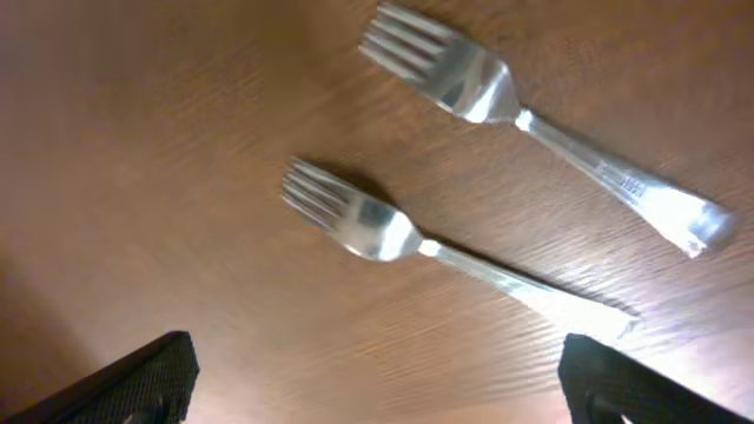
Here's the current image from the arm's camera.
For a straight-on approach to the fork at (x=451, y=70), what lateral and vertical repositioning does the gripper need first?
right by 30 mm, up by 59 mm
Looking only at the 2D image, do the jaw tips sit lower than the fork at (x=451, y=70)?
yes
